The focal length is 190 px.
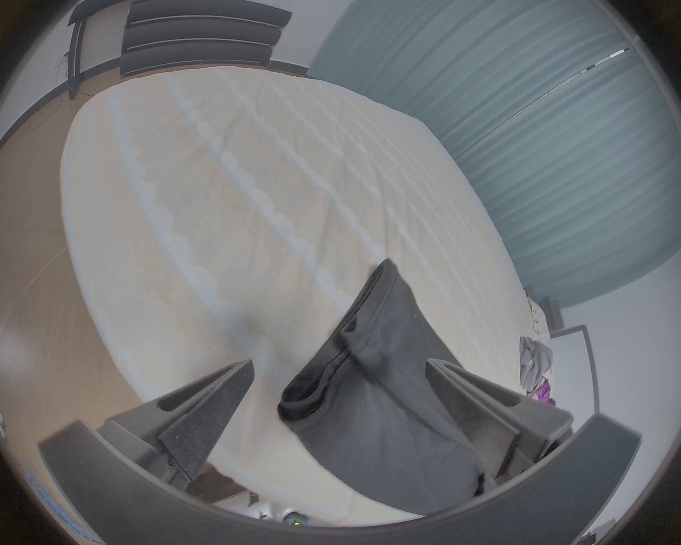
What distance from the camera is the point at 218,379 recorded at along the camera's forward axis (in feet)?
0.214

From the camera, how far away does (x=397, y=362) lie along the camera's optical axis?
0.495 feet

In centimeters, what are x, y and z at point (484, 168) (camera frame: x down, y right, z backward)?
(-77.5, 107.1, -107.4)

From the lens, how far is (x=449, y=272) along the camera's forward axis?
11.88 inches

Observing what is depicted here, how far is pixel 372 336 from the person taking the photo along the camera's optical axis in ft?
0.486

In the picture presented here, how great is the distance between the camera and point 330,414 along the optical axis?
11.4 cm

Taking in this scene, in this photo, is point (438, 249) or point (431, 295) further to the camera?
point (438, 249)

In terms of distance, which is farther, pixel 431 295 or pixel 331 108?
pixel 331 108

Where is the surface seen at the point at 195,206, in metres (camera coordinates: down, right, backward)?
(-0.050, -0.109, -0.116)

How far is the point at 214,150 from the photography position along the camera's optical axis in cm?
13.7

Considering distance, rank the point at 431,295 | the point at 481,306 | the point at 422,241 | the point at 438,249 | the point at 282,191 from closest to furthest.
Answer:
the point at 282,191 → the point at 431,295 → the point at 422,241 → the point at 438,249 → the point at 481,306

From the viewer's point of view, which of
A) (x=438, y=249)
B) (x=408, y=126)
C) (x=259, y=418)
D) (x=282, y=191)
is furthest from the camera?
(x=408, y=126)

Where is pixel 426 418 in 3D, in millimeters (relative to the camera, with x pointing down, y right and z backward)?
(151, 90, -153)

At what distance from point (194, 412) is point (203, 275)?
0.088 m

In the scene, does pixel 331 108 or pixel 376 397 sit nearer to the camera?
pixel 376 397

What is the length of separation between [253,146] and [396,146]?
1.211ft

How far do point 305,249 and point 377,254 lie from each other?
0.287 feet

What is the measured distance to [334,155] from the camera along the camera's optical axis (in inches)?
9.24

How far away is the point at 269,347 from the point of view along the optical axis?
11.6cm

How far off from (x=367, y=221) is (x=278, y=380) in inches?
7.32

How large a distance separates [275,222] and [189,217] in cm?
6.8

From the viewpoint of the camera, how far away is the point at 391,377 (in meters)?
0.143

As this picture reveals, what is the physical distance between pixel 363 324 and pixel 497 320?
1.580 feet
